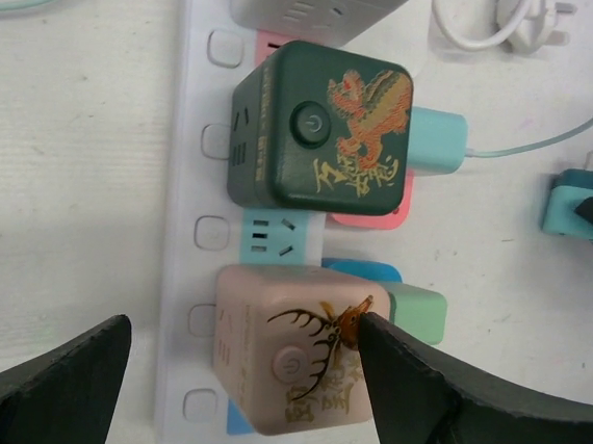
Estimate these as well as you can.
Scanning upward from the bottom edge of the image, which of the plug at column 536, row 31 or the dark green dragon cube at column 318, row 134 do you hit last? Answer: The plug
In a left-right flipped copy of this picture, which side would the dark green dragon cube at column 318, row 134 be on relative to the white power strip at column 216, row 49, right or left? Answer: Left
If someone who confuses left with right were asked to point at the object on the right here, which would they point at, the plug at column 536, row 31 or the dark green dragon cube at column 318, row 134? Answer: The dark green dragon cube
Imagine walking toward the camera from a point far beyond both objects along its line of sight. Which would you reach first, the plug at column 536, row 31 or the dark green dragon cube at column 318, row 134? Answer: The plug
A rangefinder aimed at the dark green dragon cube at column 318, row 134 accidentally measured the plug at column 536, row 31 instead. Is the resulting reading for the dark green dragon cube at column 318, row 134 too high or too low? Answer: Too high
